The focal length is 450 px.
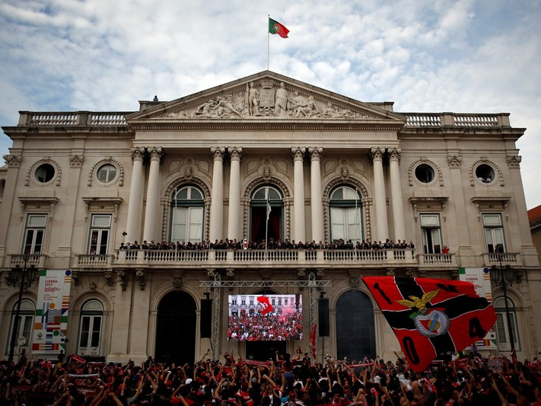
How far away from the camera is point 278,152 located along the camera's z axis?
103ft

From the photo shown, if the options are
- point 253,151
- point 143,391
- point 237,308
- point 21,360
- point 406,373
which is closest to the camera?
point 143,391

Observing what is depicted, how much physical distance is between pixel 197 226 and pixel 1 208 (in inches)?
522

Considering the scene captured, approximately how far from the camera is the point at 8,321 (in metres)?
28.4

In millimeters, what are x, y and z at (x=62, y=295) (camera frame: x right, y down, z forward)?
(-12702, 5655, 27299)

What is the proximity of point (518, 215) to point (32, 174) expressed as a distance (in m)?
33.8

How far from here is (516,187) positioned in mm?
31159

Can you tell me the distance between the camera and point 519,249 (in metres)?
29.9

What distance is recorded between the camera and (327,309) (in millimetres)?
25992

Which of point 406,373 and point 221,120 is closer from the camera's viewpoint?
point 406,373

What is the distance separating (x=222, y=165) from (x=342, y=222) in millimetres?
9206

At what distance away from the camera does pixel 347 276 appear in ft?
91.8

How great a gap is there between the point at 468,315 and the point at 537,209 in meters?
39.6

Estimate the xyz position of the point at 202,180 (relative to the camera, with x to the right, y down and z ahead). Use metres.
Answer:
(-4.75, -1.55, 31.43)

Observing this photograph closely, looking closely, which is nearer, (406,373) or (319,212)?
(406,373)

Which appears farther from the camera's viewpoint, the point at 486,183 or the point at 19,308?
the point at 486,183

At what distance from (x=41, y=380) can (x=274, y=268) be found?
1539 centimetres

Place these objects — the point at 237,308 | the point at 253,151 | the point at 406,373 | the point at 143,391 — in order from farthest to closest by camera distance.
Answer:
the point at 253,151, the point at 237,308, the point at 406,373, the point at 143,391

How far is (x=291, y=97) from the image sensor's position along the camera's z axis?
3181cm

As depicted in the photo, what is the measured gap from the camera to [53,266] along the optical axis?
1140 inches

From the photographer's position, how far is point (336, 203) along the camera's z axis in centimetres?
3144

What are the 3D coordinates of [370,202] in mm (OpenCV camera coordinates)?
(6923, -54, 31060)

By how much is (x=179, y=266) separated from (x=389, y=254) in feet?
42.0
